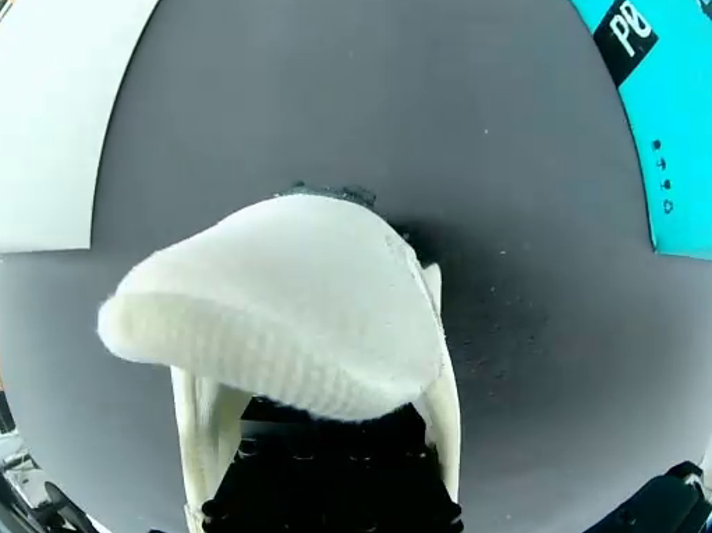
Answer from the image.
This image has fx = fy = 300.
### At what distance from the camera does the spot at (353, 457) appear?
about 6.8 centimetres

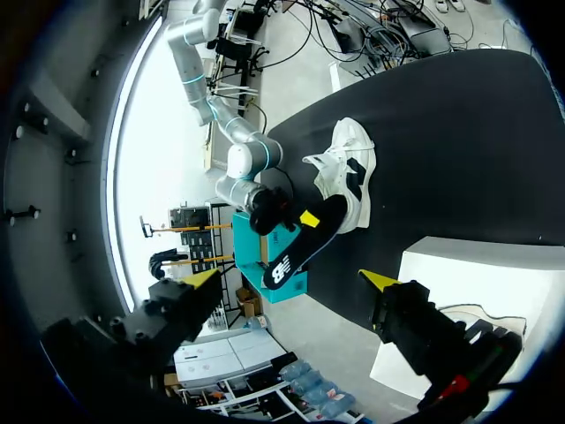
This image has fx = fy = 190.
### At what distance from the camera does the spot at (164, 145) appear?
about 256.6 centimetres

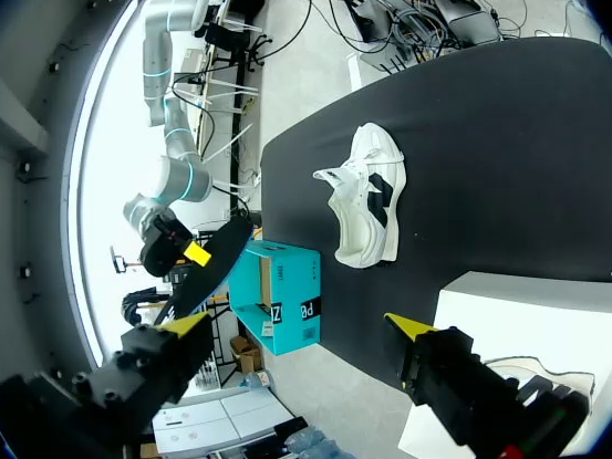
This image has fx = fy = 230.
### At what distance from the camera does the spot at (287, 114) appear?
about 224.5 centimetres

